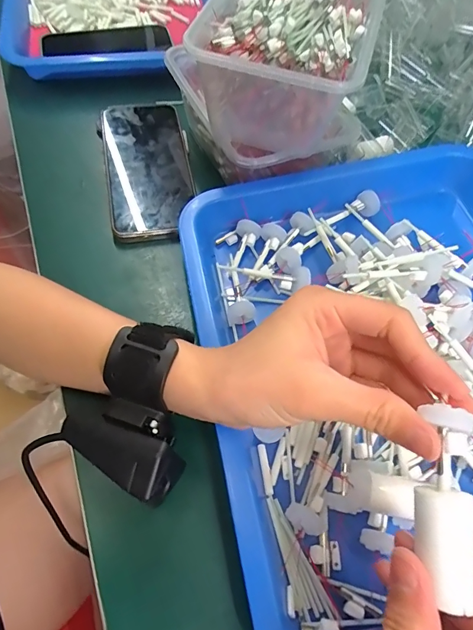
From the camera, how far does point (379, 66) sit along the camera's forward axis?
0.486m

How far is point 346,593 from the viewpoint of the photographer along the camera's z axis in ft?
0.695

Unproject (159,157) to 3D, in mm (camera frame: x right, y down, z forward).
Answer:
(-73, -147, 373)

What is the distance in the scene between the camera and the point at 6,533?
0.388m

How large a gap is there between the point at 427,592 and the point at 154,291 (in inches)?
9.70

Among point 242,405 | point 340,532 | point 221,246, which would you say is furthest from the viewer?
point 221,246

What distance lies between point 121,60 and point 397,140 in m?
0.299

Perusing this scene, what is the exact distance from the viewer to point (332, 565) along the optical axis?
221 millimetres

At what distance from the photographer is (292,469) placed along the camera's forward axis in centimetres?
24.6

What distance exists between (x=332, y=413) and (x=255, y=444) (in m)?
0.095

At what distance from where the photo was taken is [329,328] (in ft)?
0.628

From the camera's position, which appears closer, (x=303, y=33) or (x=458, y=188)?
(x=303, y=33)

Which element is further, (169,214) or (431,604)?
(169,214)

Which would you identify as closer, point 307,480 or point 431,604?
point 431,604

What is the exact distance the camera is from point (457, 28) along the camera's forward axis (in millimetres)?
490

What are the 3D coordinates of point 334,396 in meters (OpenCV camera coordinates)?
(0.042, 0.036, 0.173)

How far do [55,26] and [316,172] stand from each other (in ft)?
1.289

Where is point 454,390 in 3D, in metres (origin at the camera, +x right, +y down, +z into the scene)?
(0.091, 0.032, 0.168)

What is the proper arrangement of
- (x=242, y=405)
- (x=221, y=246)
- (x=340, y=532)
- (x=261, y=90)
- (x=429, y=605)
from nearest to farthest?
(x=429, y=605), (x=242, y=405), (x=340, y=532), (x=261, y=90), (x=221, y=246)

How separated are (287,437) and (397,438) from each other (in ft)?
0.319

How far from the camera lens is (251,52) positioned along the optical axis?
28.7 cm

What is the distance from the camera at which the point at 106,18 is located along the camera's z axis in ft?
1.595

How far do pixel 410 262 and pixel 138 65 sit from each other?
0.365 metres
